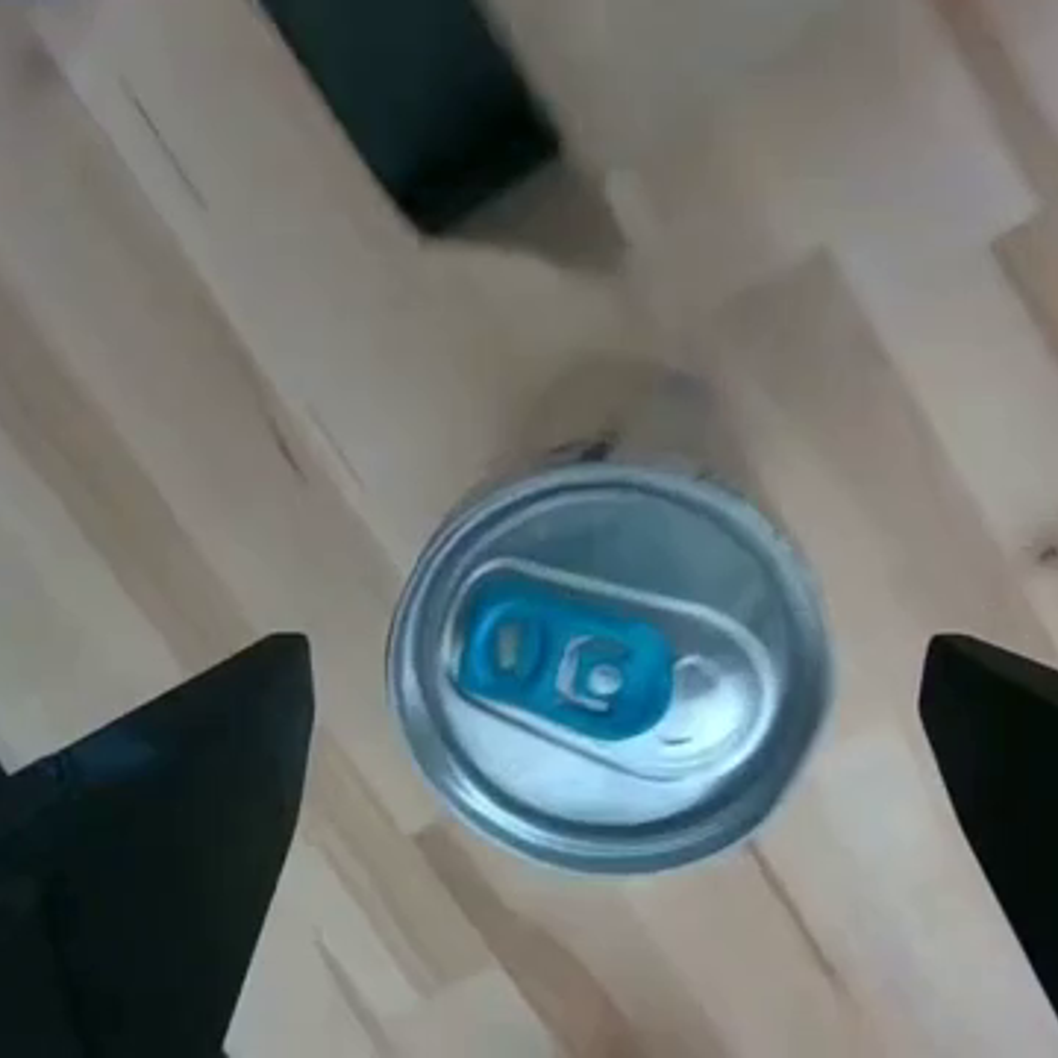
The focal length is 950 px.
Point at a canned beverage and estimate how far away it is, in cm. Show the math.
Position in the image: (606, 636)
Edges: (416, 752), (793, 547)
Apparent size = √((793 - 416)² + (752 - 547)²) = 429 px
Real size ≈ 5.4 cm
Distance from the camera = focal length · real size / apparent size = 950 · 5.4 / 429 = 12.0 cm
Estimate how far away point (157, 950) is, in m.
0.07
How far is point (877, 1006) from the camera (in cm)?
27.0
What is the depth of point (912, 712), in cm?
24.9
